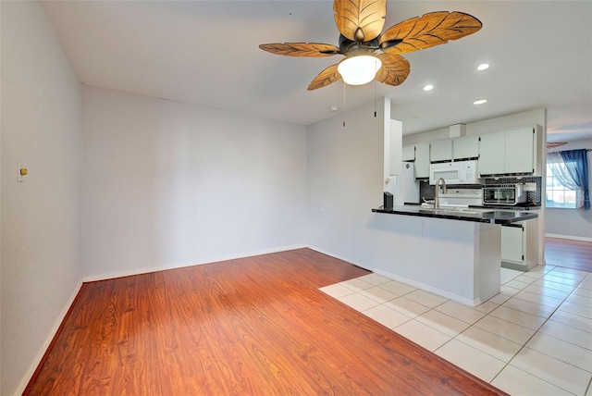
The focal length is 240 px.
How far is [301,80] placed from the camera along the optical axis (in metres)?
2.85

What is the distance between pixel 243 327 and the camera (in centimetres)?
211

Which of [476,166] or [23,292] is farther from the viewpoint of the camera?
[476,166]

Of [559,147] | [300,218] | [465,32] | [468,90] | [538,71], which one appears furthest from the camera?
[559,147]

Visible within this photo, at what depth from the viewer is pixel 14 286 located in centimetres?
136

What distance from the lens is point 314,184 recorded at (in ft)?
15.7

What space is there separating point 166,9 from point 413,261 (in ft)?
11.5

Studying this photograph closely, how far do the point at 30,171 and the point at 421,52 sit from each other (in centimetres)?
324

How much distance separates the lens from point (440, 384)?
1.48 metres

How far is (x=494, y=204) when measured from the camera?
4.16 meters

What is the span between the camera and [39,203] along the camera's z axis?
172cm

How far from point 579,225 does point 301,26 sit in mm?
8246

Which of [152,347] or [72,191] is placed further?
[72,191]

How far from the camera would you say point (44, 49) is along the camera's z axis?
1.86 m

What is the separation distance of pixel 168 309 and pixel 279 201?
8.72ft

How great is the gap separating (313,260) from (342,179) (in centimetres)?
148

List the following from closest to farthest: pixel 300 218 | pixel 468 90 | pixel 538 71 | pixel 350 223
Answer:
1. pixel 538 71
2. pixel 468 90
3. pixel 350 223
4. pixel 300 218

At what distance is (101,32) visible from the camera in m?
2.02

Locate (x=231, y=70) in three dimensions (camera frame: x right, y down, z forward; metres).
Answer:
(-0.71, -1.40, 2.62)

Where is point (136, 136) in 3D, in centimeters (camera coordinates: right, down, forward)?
(-225, -87, 334)

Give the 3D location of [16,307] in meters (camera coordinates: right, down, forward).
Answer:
(-1.61, 0.63, 1.37)

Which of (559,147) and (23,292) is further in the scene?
(559,147)

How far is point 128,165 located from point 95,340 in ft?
7.34
